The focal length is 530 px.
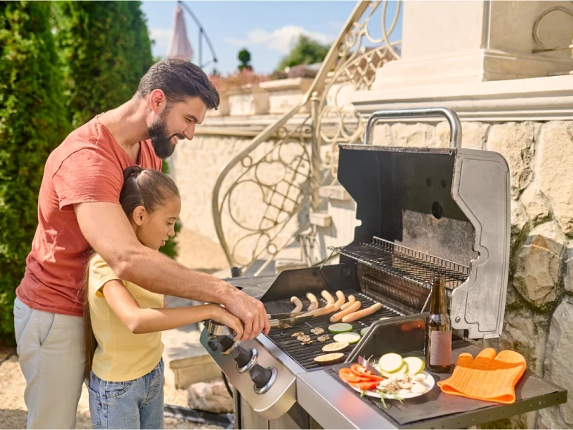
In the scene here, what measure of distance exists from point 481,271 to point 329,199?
2.62 metres

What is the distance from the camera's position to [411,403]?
5.33 feet

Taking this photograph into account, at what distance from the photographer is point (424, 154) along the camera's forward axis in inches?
94.3

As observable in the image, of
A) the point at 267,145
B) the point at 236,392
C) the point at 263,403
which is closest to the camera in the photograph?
the point at 263,403

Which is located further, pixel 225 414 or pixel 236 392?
pixel 225 414

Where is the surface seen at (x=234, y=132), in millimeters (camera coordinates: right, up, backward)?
(-852, 1347, -8761)

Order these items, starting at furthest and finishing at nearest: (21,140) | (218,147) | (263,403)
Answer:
1. (218,147)
2. (21,140)
3. (263,403)

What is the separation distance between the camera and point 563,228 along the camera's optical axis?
2.31 meters

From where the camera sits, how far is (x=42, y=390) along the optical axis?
7.06ft

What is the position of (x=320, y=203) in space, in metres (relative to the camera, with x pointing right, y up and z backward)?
(0.33, 0.11, -5.16)

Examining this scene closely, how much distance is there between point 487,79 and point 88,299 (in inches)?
84.4

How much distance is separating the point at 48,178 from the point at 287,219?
307 cm

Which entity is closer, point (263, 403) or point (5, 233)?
point (263, 403)

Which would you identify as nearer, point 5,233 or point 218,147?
point 5,233

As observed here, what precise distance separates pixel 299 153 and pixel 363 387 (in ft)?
17.0

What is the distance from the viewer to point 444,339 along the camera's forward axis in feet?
6.05

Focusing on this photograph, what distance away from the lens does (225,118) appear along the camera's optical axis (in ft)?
30.9

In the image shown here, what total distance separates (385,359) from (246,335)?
1.67ft

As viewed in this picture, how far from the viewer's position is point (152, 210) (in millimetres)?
2026

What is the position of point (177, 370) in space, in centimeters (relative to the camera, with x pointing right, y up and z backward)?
(-87, -124, -428)

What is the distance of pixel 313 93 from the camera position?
15.7ft

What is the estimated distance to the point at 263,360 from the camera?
6.81 feet

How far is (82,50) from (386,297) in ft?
15.8
